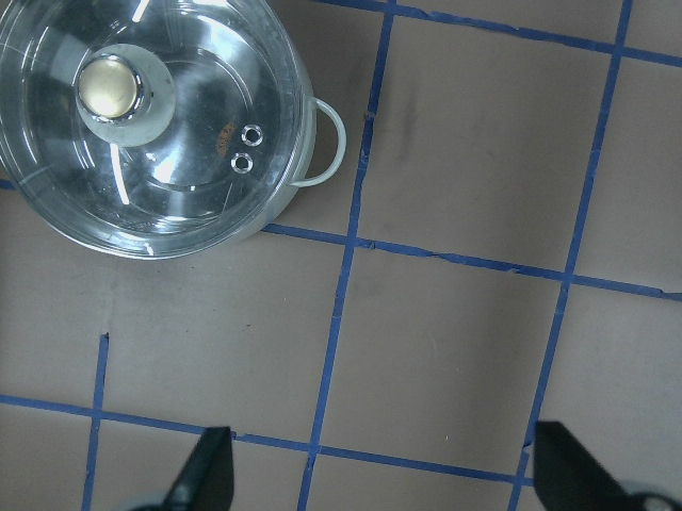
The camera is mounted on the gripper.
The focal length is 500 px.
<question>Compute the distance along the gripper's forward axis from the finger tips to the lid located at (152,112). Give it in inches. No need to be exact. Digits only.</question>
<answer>8</answer>
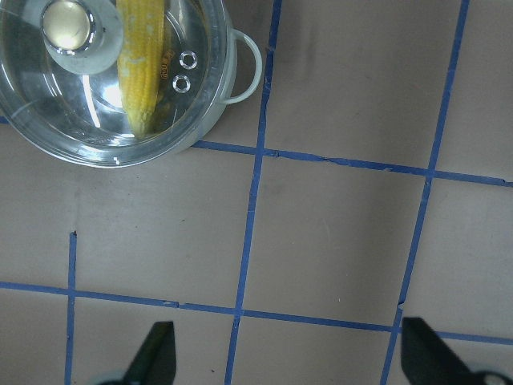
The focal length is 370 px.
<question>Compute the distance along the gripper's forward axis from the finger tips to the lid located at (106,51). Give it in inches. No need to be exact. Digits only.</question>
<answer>7</answer>
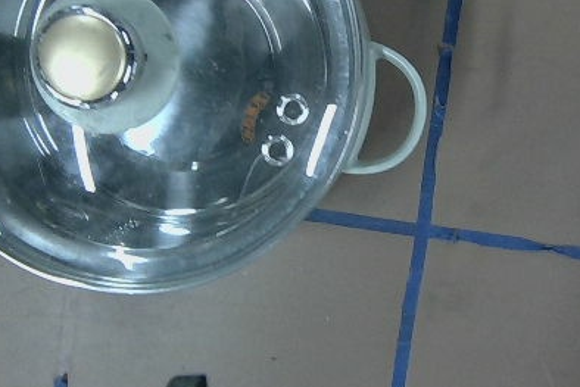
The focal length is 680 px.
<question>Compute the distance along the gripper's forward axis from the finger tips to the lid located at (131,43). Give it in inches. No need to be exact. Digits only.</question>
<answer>6</answer>
